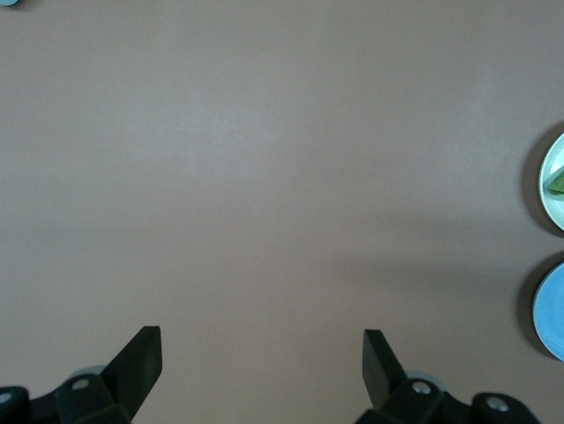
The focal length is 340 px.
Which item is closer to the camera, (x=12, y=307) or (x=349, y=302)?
(x=349, y=302)

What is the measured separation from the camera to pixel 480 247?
1.852ft

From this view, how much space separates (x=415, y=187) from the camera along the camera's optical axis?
0.56 meters

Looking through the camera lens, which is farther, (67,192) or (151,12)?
(67,192)

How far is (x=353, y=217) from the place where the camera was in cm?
57.6

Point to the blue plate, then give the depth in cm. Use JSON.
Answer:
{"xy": [552, 310], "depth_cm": 55.7}

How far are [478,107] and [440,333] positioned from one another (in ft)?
1.25

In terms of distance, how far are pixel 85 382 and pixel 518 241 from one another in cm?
63.9

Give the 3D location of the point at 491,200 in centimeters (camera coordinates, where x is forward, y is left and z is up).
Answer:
(55.6, -34.4, 1.8)

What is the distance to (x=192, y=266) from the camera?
0.61 metres

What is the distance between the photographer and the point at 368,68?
0.55 m

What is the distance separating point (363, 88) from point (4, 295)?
2.461 feet

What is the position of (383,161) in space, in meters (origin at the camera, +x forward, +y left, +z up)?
(0.564, -0.167, 0.082)

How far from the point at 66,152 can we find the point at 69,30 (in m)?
0.20

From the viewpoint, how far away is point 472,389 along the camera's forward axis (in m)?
0.59

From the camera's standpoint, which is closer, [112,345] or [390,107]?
[390,107]

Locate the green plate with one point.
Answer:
(553, 168)

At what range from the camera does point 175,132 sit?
0.59 meters

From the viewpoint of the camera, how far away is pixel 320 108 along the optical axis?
0.56 m
